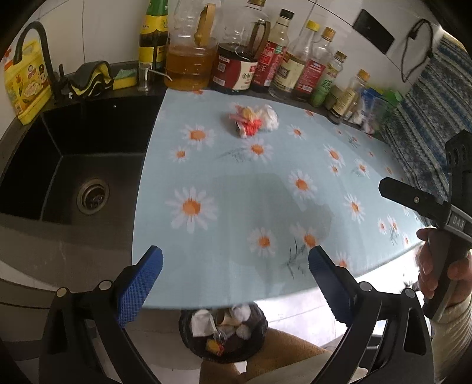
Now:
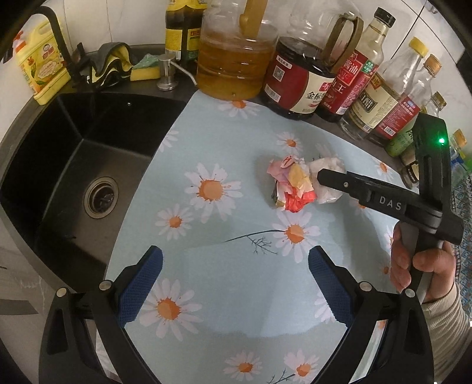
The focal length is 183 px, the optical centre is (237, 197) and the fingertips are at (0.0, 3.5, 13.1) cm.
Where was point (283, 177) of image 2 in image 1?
[239, 116]
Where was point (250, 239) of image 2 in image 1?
[231, 155]
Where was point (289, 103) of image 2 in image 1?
[231, 84]
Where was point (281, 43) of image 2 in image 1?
[220, 47]
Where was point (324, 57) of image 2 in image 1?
[248, 50]
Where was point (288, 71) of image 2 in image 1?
[228, 63]
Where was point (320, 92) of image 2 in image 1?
[250, 73]
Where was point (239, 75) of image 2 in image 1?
[196, 72]
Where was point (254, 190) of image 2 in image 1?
[224, 131]
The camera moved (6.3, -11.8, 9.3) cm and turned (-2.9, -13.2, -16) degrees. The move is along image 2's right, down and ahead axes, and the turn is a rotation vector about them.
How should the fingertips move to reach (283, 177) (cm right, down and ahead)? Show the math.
In image 1: (239, 116)
Lens distortion: too large to triangulate
Estimated depth ≈ 18.2 cm
Right of the camera = (x - centre x) * depth / focal length = (283 - 237) * 18.2 / 183 = 4.6 cm
Down from the camera = (y - centre y) * depth / focal length = (177 - 197) * 18.2 / 183 = -2.0 cm
Offset = (right, down, depth) - fingertips = (4.6, -2.0, 18.2) - (0.0, 3.5, 13.1) = (4.6, -5.5, 5.1) cm
Is that point where the fingertips would close? no
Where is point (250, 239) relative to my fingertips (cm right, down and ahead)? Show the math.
In image 1: (231, 155)
Lens distortion: small
Without the rotation = (231, 155) rotated by (2.9, 13.2, 16) degrees = (287, 150)
Disparity in y = 150 - 239 = -89 px
Pixels from centre = 150 - 197 = -47 px
Depth = (focal length * move down - pixels from centre * move ahead) / disparity = (183 * (-11.8) - (-47) * 9.3) / (-89) = (-2159.4 - (-437.1)) / (-89) = -1722.3 / (-89) = 19.4 cm
Right of the camera = (x - centre x) * depth / focal length = (250 - 237) * 19.4 / 183 = 1.4 cm
Down from the camera = (y - centre y) * depth / focal length = (239 - 197) * 19.4 / 183 = 4.5 cm
Offset = (right, down, depth) - fingertips = (1.4, 4.5, 19.4) - (0.0, 3.5, 13.1) = (1.4, 1.0, 6.3) cm
Is that point where the fingertips would close? no
